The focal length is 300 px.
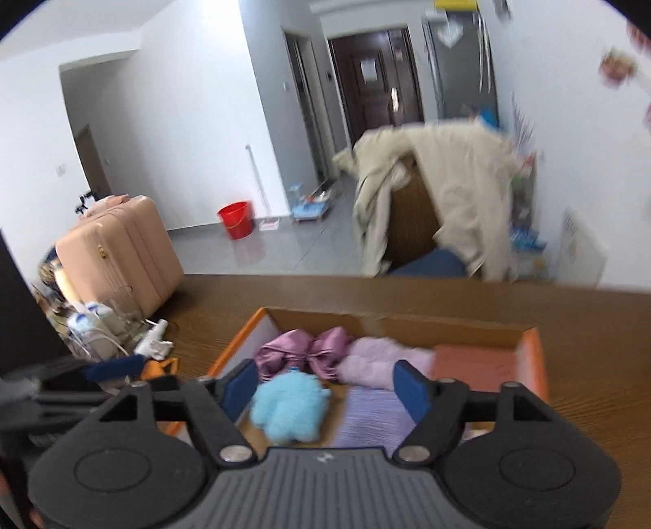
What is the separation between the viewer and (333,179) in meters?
3.81

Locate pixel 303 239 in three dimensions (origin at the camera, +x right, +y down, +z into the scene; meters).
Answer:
(-0.202, -0.449, 2.486)

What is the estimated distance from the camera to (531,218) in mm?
1480

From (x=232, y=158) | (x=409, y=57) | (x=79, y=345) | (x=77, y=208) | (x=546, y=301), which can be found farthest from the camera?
(x=409, y=57)

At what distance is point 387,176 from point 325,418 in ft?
2.53

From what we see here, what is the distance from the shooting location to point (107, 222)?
42.6cm

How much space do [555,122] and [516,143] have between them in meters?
0.79

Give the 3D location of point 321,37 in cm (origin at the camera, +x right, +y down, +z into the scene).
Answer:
(-9.6, -356.5, 308.8)

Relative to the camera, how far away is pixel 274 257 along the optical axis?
2.33m

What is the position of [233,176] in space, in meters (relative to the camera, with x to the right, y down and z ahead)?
(-0.912, -1.129, 2.677)

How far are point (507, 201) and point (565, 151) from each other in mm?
576

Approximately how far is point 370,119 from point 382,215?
12.301ft

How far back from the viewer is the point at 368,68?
3.37 meters

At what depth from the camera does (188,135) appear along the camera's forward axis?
98.39 inches

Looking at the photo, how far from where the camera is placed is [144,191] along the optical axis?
10.244ft

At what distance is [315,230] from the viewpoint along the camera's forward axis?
2.58 m

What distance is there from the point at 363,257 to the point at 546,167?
1.11 meters

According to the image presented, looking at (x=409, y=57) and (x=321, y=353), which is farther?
(x=409, y=57)

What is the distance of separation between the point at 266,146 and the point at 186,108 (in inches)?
39.16

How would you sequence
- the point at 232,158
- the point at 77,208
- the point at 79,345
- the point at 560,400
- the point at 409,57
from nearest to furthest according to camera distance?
the point at 560,400 → the point at 79,345 → the point at 77,208 → the point at 232,158 → the point at 409,57

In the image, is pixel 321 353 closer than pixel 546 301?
Yes

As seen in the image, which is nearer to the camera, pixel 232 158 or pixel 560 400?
pixel 560 400

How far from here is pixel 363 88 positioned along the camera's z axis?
3.58 metres
